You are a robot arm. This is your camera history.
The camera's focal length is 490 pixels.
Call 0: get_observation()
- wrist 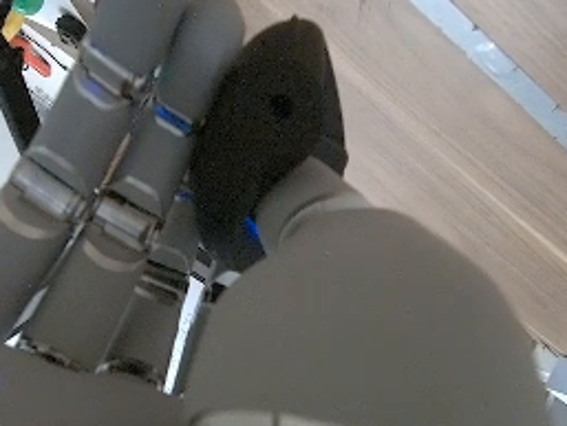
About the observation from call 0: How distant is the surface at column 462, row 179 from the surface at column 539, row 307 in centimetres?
22.8 cm

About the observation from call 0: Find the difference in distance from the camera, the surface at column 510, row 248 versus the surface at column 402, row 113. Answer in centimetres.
9.8 cm

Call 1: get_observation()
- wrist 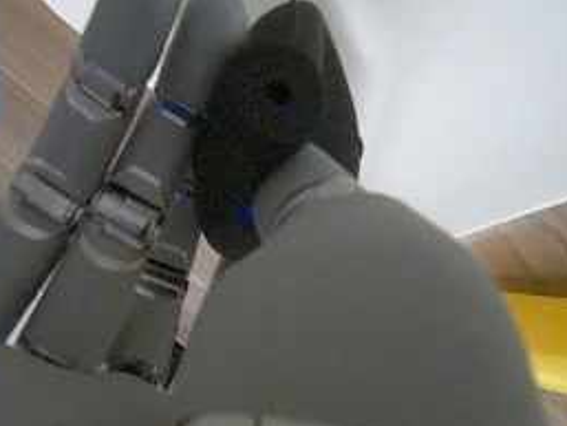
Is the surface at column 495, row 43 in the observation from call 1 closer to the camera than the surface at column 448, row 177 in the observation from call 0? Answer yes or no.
yes

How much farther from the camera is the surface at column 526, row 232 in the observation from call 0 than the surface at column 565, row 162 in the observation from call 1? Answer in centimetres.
26.6 cm

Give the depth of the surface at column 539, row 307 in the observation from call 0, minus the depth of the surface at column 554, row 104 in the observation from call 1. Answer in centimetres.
40.1 cm

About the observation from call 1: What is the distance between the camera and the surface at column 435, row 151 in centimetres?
18.4 cm

